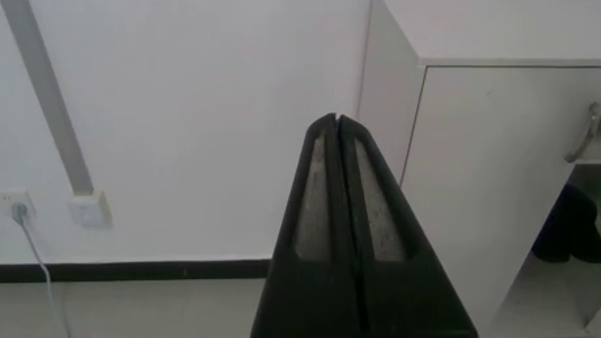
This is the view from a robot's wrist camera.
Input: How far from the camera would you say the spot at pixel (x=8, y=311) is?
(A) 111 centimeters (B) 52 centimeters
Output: A
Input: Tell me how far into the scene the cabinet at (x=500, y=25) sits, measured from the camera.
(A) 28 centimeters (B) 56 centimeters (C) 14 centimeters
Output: B
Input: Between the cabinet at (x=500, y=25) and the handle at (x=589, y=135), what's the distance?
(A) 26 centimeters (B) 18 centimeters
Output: B
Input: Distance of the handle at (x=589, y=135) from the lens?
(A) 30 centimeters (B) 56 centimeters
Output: B
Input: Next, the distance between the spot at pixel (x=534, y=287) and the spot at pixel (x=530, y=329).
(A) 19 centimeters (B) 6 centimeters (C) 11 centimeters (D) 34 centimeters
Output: C
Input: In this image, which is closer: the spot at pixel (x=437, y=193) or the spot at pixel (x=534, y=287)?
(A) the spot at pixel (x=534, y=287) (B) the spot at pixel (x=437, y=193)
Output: B
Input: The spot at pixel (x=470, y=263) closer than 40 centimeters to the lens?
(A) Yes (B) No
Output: B
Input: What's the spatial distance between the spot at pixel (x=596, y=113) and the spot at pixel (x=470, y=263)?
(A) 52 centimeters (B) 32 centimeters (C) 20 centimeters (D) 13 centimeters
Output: B
